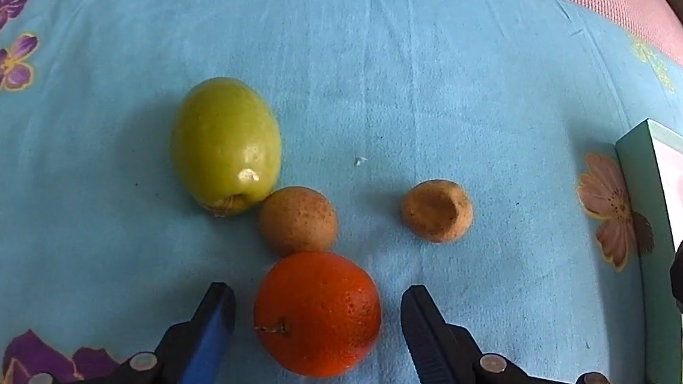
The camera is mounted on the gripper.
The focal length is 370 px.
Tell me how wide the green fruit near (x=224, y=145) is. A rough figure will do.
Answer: Roughly 4 cm.
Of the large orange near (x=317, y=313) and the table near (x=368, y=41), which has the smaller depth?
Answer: The large orange.
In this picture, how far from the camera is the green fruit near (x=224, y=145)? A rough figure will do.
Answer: Roughly 11 cm.
